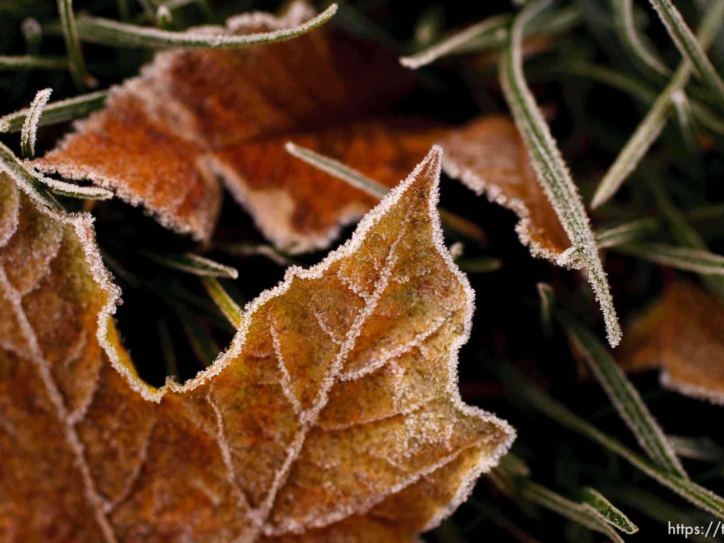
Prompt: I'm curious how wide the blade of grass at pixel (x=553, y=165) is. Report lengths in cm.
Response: 0.4 cm

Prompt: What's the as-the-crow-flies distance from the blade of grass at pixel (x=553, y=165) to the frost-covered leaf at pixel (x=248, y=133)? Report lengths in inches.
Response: 1.8 in

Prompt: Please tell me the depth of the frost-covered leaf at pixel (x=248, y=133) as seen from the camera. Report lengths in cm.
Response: 16.4 cm

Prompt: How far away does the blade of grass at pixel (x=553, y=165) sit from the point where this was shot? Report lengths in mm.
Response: 151 mm

